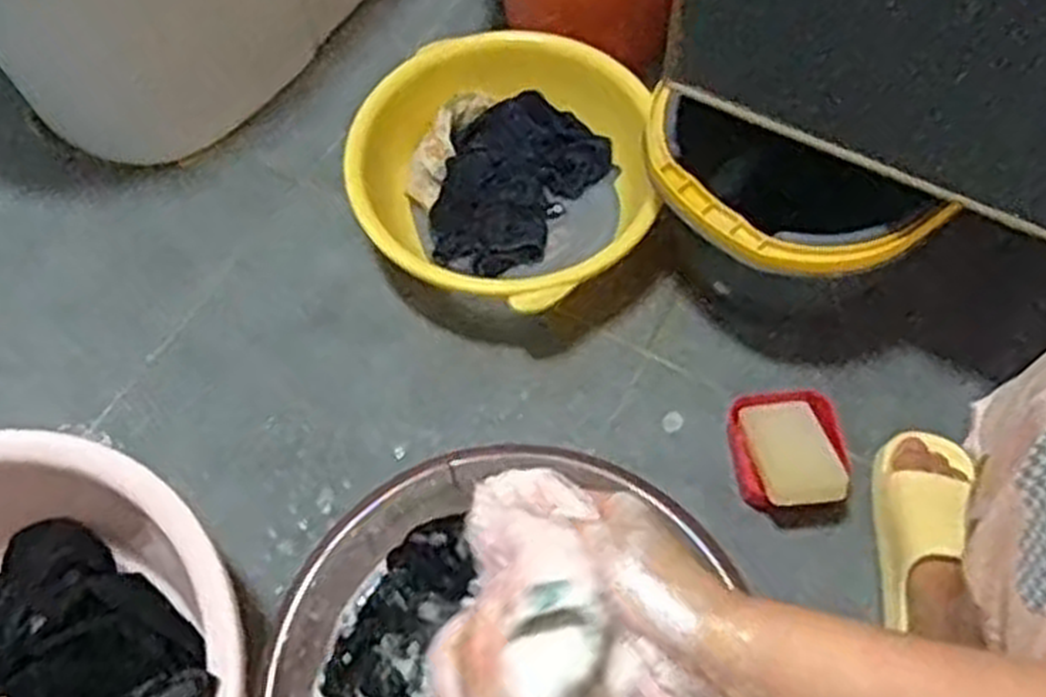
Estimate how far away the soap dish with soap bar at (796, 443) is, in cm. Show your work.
Edges: (731, 451), (846, 451)
Real span ~ 10.0 cm
Apparent span = 846 - 731 = 115 px
Focal length ~ 980 px
Depth = focal length * real span / apparent span = 980 * 10.0 / 115 = 85.2 cm
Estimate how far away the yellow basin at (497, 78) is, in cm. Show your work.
Edges: (343, 185), (654, 185)
Real span ~ 31.2 cm
Apparent span = 654 - 343 = 311 px
Depth = focal length * real span / apparent span = 980 * 31.2 / 311 = 98.3 cm
